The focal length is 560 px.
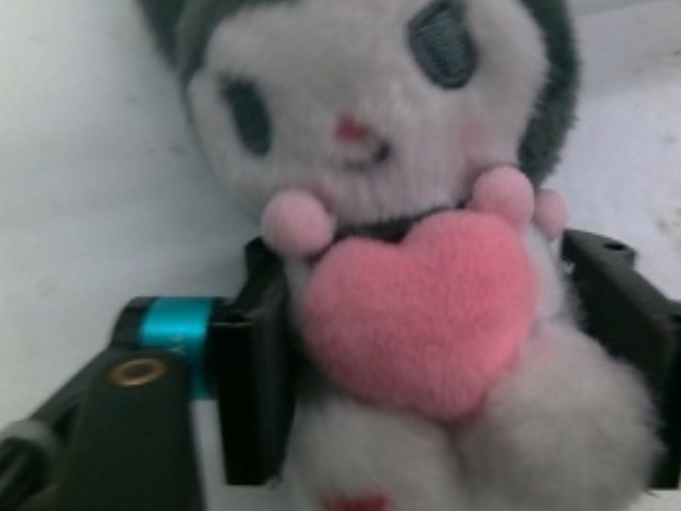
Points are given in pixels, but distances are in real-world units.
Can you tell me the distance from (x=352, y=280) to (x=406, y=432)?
0.065 feet

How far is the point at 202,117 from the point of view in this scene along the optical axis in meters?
0.079

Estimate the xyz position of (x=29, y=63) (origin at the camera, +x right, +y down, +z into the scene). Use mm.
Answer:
(-71, -44, 133)

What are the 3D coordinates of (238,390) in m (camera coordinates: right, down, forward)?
(-0.013, 0.017, 0.072)

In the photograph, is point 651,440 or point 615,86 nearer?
point 651,440

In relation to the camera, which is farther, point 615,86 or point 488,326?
point 615,86

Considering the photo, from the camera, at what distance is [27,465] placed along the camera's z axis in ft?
0.209

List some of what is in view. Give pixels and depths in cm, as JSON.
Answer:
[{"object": "plush", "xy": [401, 194], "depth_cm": 7.5}]

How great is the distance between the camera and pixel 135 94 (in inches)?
5.11

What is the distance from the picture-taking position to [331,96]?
72 mm

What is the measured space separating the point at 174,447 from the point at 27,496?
0.019 meters

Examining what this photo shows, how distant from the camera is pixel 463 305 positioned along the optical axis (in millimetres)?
66

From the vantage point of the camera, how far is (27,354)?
0.123 meters

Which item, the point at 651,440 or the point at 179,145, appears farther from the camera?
the point at 179,145

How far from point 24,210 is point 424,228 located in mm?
98

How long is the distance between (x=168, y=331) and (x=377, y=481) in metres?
0.033

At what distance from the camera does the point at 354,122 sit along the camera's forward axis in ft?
0.237

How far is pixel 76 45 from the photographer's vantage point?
0.133 meters
